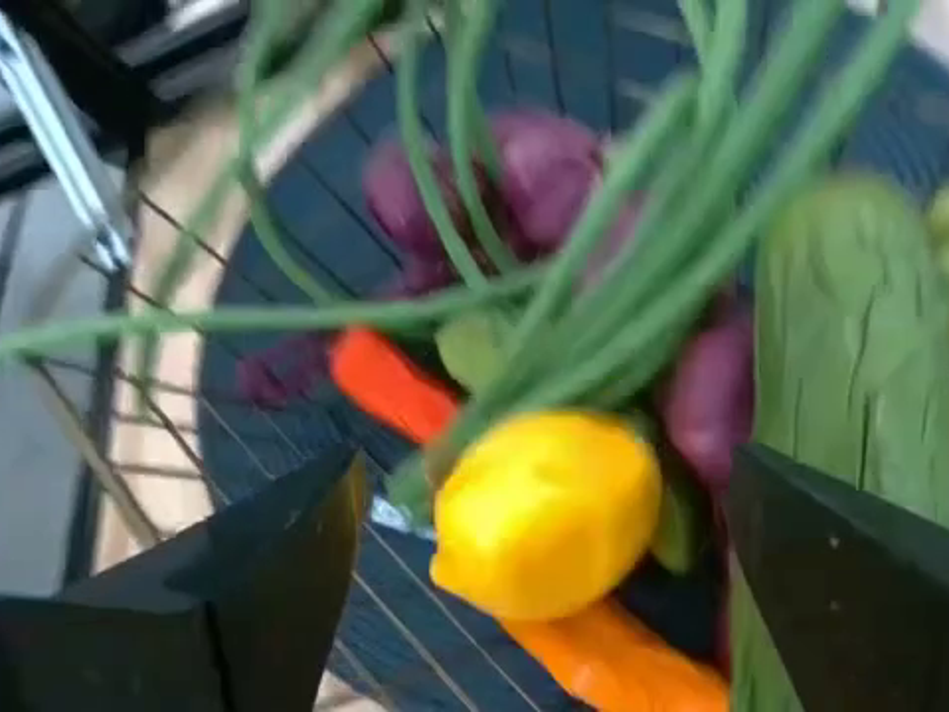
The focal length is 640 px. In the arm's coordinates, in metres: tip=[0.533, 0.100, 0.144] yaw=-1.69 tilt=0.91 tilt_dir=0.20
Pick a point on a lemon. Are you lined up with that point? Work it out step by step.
Lemon: at (546, 513)
Where the gripper would land if it went straight down: (629, 550)
Error right in the picture ≈ -0.016 m
Error up in the picture ≈ 0.007 m
Picture right, in the arm's axes = (cos(yaw), sin(yaw)) = (cos(-1.69), sin(-1.69)) = (-0.119, -0.993)
Picture up, in the arm's axes = (-sin(yaw), cos(yaw)) = (0.993, -0.119)
Move = error right × picture right + error up × picture up = -0.016 × (-0.119, -0.993) + 0.007 × (0.993, -0.119) = (0.009, 0.015) m
Target = tip + move = (0.533, 0.100) + (0.009, 0.015) = (0.542, 0.115) m
Length of the move = √(0.009² + 0.015²) = 0.017 m
Lined up (within 0.02 m)? 0.017 < 0.02, so yes
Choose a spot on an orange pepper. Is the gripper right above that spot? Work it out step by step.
Orange pepper: at (400, 386)
Where the gripper would land if it went straight down: (629, 550)
Error right in the picture ≈ -0.091 m
Error up in the picture ≈ 0.078 m
Picture right, in the arm's axes = (cos(yaw), sin(yaw)) = (cos(-1.69), sin(-1.69)) = (-0.119, -0.993)
Picture up, in the arm's axes = (-sin(yaw), cos(yaw)) = (0.993, -0.119)
Move = error right × picture right + error up × picture up = -0.091 × (-0.119, -0.993) + 0.078 × (0.993, -0.119) = (0.088, 0.081) m
Target = tip + move = (0.533, 0.100) + (0.088, 0.081) = (0.621, 0.181) m
Length of the move = √(0.088² + 0.081²) = 0.120 m
Lined up (within 0.02 m)? 0.120 ≥ 0.02, so no
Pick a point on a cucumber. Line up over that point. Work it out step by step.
Cucumber: at (843, 356)
Where the gripper would land if it went straight down: (629, 550)
Error right in the picture ≈ 0.052 m
Error up in the picture ≈ 0.021 m
Picture right, in the arm's axes = (cos(yaw), sin(yaw)) = (cos(-1.69), sin(-1.69)) = (-0.119, -0.993)
Picture up, in the arm's axes = (-sin(yaw), cos(yaw)) = (0.993, -0.119)
Move = error right × picture right + error up × picture up = 0.052 × (-0.119, -0.993) + 0.021 × (0.993, -0.119) = (0.015, -0.054) m
Target = tip + move = (0.533, 0.100) + (0.015, -0.054) = (0.548, 0.046) m
Length of the move = √(0.015² + (-0.054)²) = 0.056 m
Already lined up (within 0.02 m)? 0.056 ≥ 0.02, so no
